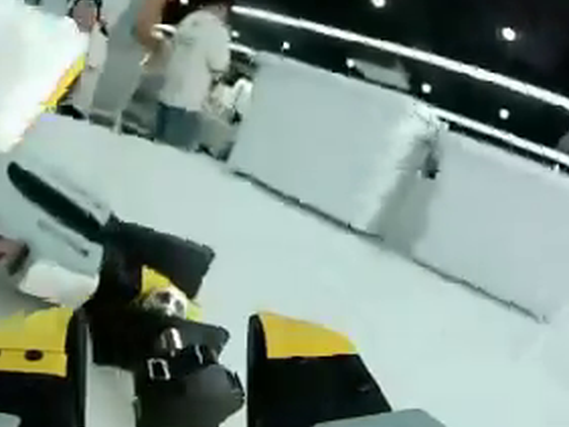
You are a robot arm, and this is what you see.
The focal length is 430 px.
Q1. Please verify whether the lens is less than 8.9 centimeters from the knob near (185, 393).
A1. No

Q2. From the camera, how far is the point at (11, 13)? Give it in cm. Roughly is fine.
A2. 11 centimeters

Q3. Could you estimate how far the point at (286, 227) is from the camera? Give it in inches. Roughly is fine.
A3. 25 inches

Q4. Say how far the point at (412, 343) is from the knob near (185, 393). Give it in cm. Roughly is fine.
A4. 29 centimeters

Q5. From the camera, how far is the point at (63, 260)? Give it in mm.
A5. 158 millimeters

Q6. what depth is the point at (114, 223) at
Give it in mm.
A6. 204 millimeters

